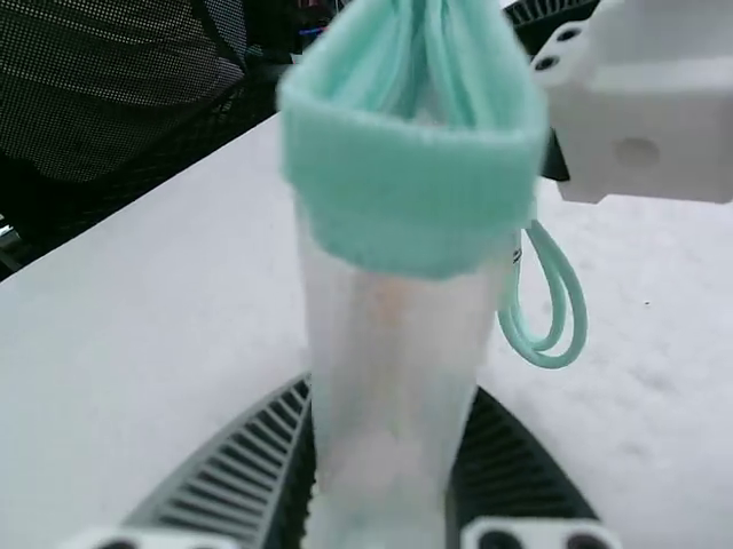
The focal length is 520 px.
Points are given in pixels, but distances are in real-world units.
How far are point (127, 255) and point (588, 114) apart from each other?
304 mm

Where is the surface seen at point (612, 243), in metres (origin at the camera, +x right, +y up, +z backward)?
(0.133, 0.014, -0.271)

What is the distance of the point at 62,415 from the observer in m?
0.28

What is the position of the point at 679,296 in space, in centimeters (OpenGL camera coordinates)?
(15.2, -1.3, -24.5)

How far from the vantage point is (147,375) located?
0.920ft

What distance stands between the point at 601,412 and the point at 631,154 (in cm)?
14.6

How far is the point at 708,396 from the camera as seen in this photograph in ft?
0.71

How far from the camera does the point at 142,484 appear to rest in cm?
24.5

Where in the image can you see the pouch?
(395, 205)

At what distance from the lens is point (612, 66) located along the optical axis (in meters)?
0.10

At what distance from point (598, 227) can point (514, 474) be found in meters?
0.22

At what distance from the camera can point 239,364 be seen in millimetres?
271

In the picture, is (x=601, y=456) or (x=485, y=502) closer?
(x=485, y=502)

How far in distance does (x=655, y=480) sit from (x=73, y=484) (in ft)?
0.85

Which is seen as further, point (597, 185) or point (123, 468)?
point (123, 468)

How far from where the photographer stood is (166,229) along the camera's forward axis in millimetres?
346

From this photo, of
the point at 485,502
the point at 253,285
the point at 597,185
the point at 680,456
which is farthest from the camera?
the point at 253,285

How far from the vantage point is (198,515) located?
0.08 metres
